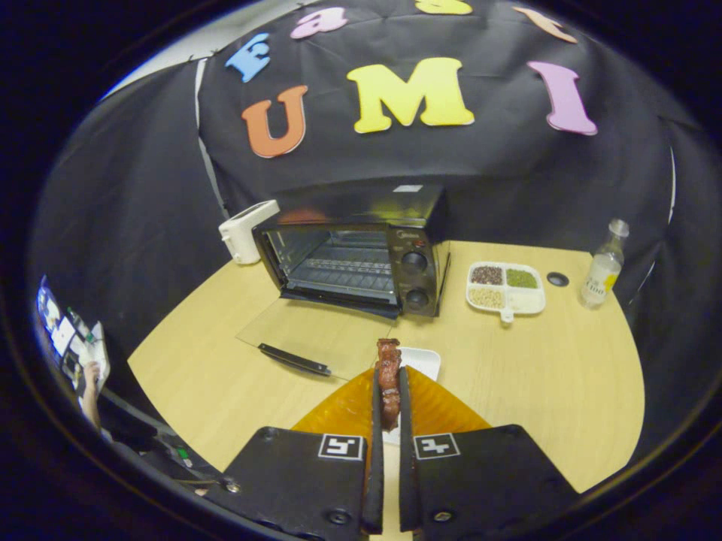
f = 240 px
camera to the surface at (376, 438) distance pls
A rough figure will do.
68 mm

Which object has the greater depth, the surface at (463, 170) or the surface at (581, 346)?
the surface at (463, 170)

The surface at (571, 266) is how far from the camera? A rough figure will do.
433 mm

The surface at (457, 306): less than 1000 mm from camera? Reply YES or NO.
YES

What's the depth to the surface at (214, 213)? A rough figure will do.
1022 mm

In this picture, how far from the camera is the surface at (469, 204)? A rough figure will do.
627 mm

